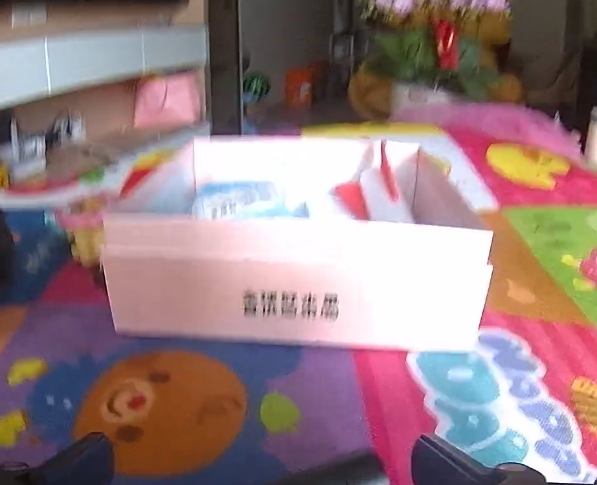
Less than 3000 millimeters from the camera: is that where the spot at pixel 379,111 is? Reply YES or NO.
YES

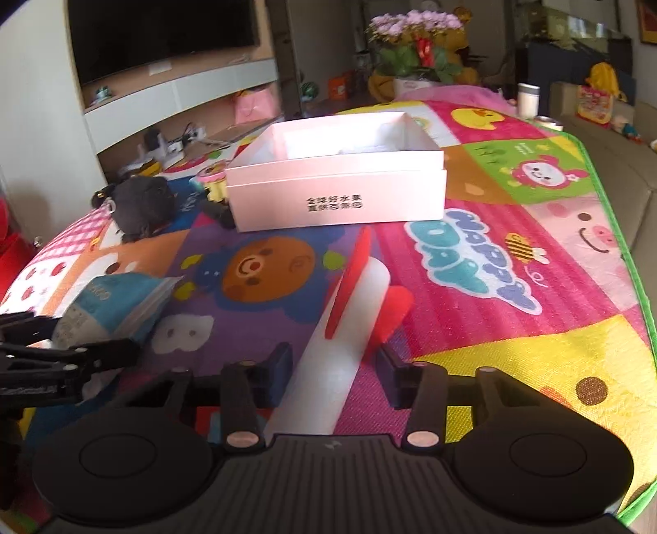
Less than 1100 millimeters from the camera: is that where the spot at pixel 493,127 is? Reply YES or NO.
YES

